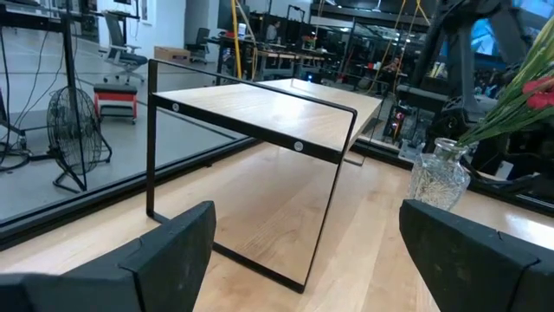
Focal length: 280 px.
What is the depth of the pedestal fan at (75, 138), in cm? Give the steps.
Physical size ≈ 30.9 cm
Edge pixels: (50, 142), (101, 135)
Size in the image = √((101 − 50)² + (142 − 135)²) = 51 px
Depth = focal length × physical size / size in the image = 280 × 30.9 / 51 = 169.6 cm
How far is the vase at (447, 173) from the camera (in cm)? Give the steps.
Physical size ≈ 7.5 cm
Edge pixels: (414, 163), (469, 181)
Size in the image = √((469 − 414)² + (181 − 163)²) = 58 px
Depth = focal length × physical size / size in the image = 280 × 7.5 / 58 = 36.2 cm
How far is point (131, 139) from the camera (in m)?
2.260
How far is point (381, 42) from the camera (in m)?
3.653
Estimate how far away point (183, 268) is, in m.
0.079
